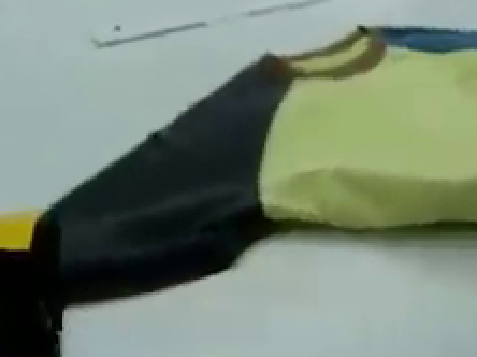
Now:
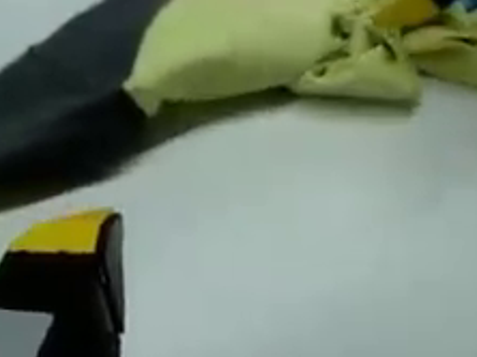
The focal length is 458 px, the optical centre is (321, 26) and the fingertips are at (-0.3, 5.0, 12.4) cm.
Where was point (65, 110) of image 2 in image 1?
[194, 202]
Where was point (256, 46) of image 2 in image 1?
[376, 143]
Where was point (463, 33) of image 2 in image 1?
out of view
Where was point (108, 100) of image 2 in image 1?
[237, 195]
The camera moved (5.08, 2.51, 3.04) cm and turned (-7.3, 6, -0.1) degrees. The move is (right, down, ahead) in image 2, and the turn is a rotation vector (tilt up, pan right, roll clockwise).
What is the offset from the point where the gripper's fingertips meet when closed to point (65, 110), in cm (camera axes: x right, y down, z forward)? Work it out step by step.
In image 1: (194, 202)
Lens distortion: too large to triangulate
Depth ≈ 23.9 cm
Right of the camera ≈ -15.3 cm
Down from the camera ≈ 5.0 cm
Offset = (right, down, depth) − fingertips = (-15.3, 5.0, 23.9) − (-0.3, 5.0, 12.4) = (-15.0, 0.0, 11.5) cm
If I closed now, would that point be between the fingertips? no
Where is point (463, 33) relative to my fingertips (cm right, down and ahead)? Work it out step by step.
In image 1: out of view, so can't triangulate
Depth ≈ 31.1 cm
Right of the camera ≈ 9.9 cm
Down from the camera ≈ 0.5 cm
Offset = (right, down, depth) − fingertips = (9.9, 0.5, 31.1) − (-0.3, 5.0, 12.4) = (10.2, -4.5, 18.7) cm
If I closed now, would that point be between the fingertips? no
